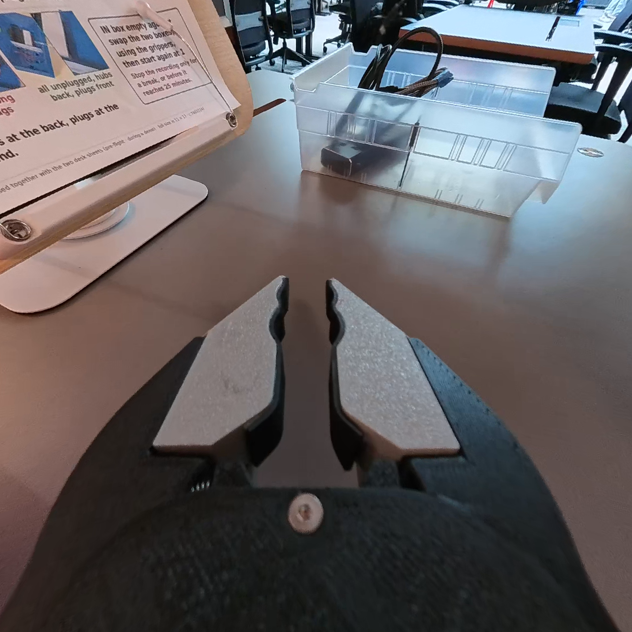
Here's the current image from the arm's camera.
<question>What's the z-distance of the tabletop at pixel x=432, y=317 from the camera in metres?</question>
<answer>About 0.248 m</answer>
<question>Pixel x=394, y=68 vs pixel x=338, y=126: how much deeper into the scene is the first in metres?</question>
<answer>About 0.103 m</answer>
<question>Range to pixel x=70, y=293 in metres?</question>
<answer>About 0.238 m</answer>
<question>What distance separates pixel x=118, y=209 from the camera in metres?</question>
<answer>About 0.303 m</answer>
<question>Now determine: pixel x=113, y=185 or pixel x=380, y=628, which is farther from the camera?</question>
<answer>Pixel x=113, y=185</answer>
